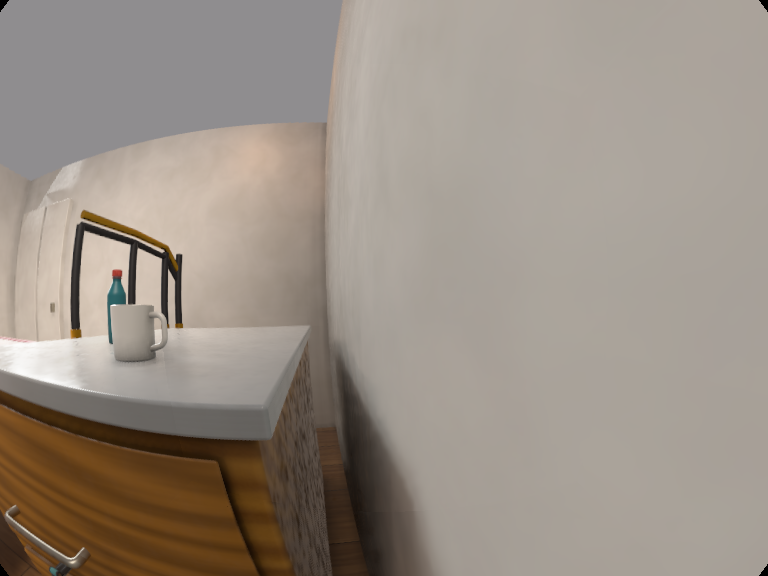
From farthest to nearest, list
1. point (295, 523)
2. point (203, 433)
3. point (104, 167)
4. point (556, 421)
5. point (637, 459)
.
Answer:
1. point (104, 167)
2. point (295, 523)
3. point (203, 433)
4. point (556, 421)
5. point (637, 459)

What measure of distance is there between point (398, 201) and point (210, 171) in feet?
8.511

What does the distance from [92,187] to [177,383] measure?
335.8 centimetres

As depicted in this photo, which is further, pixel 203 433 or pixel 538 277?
pixel 203 433

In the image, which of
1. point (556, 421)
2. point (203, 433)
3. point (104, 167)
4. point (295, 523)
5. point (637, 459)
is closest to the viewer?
point (637, 459)

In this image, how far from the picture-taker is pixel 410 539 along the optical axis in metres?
0.188

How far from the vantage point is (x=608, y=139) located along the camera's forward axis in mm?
42

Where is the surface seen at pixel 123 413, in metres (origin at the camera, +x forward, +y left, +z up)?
(0.175, 0.253, -0.122)

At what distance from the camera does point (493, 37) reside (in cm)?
7.0

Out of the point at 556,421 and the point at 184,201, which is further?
the point at 184,201

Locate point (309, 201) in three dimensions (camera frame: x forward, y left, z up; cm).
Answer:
(223.5, 61.8, 71.7)

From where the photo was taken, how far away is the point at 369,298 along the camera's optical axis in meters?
0.333

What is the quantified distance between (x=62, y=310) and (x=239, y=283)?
7.224 feet

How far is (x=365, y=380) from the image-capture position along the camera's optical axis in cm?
39.2

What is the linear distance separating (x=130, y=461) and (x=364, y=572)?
39.41 inches

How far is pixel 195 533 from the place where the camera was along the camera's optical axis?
17.8cm

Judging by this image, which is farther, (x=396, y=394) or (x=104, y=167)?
(x=104, y=167)

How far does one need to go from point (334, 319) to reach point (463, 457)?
1.073 meters

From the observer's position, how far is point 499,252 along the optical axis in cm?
8.9

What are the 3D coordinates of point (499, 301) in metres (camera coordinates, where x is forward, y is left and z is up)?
(0.091, -0.039, -0.005)

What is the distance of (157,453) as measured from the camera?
0.195 meters

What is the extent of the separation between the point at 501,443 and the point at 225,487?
0.282 m

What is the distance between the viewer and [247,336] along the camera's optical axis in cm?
85.6
